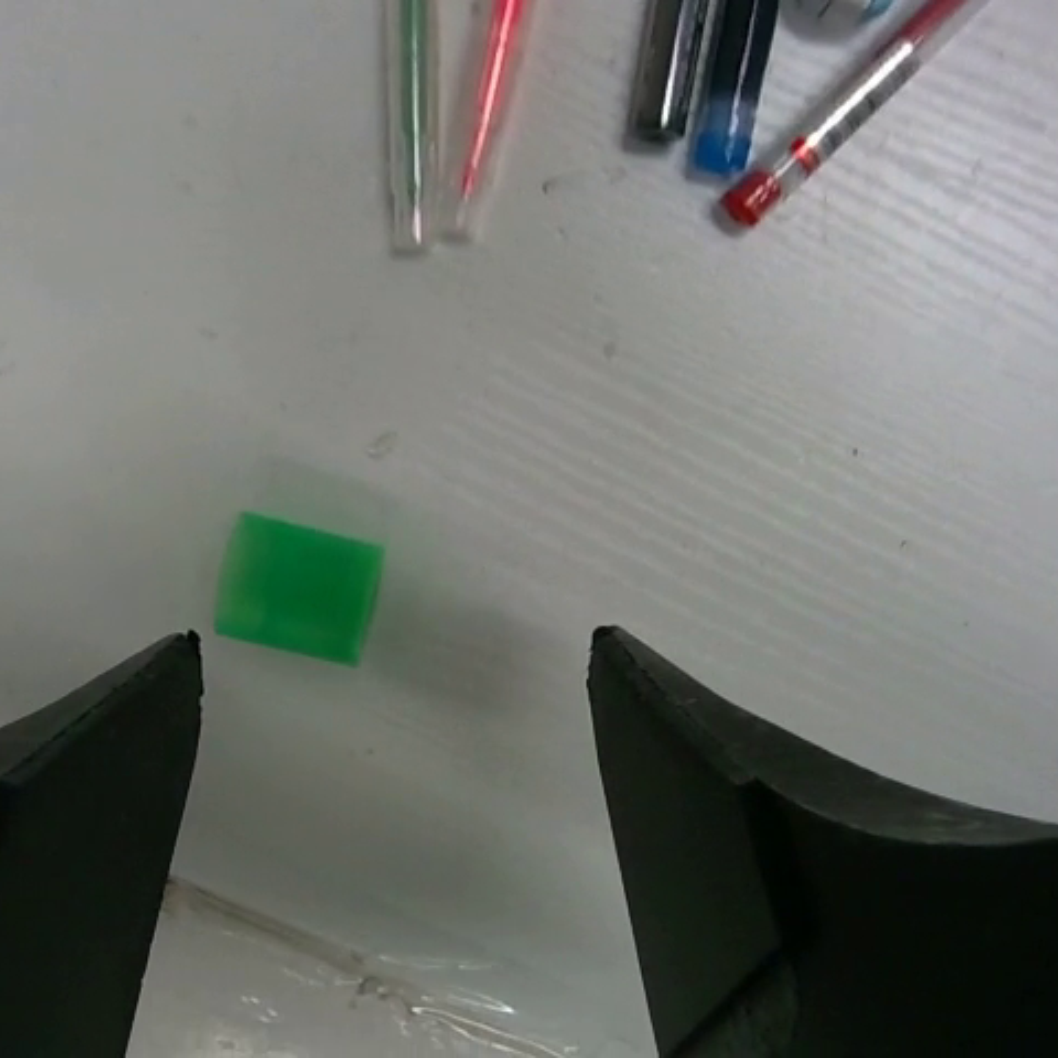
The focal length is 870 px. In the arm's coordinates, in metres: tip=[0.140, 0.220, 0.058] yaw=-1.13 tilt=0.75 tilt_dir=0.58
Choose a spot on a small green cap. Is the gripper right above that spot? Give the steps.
Small green cap: pixel (296, 594)
Where the gripper would land: (424, 602)
Gap right in the image ≈ -0.027 m
Gap up in the image ≈ 0.003 m
Image right, in the arm's axes = (cos(yaw), sin(yaw)) = (cos(-1.13), sin(-1.13)) = (0.427, -0.904)
Image up, in the arm's axes = (-sin(yaw), cos(yaw)) = (0.904, 0.427)
Move = gap right * image right + gap up * image up = -0.027 * (0.427, -0.904) + 0.003 * (0.904, 0.427) = (-0.009, 0.026) m
New position = tip + move = (0.140, 0.220) + (-0.009, 0.026) = (0.131, 0.246) m
Distance to move = sqrt((-0.009)^2 + 0.026^2) = 0.028 m
Lined up (within 0.02 m)? 0.028 >= 0.02, so no
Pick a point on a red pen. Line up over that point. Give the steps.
Red pen: pixel (898, 60)
Where the gripper would land: (424, 602)
Gap right in the image ≈ 0.086 m
Gap up in the image ≈ 0.099 m
Image right, in the arm's axes = (cos(yaw), sin(yaw)) = (cos(-1.13), sin(-1.13)) = (0.427, -0.904)
Image up, in the arm's axes = (-sin(yaw), cos(yaw)) = (0.904, 0.427)
Move = gap right * image right + gap up * image up = 0.086 * (0.427, -0.904) + 0.099 * (0.904, 0.427) = (0.126, -0.035) m
New position = tip + move = (0.140, 0.220) + (0.126, -0.035) = (0.266, 0.185) m
Distance to move = sqrt(0.126^2 + (-0.035)^2) = 0.131 m
Lined up to begin with (within 0.02 m)? 0.131 >= 0.02, so no
